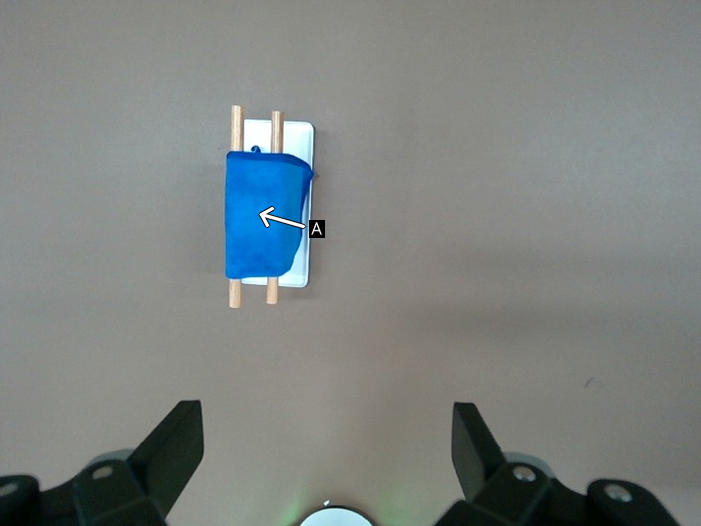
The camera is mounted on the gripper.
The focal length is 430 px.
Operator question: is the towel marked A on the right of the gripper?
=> no
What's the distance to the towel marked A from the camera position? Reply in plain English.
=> Roughly 51.3 centimeters from the viewpoint.
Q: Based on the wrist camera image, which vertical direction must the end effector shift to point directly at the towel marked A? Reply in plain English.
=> Up, in the image.
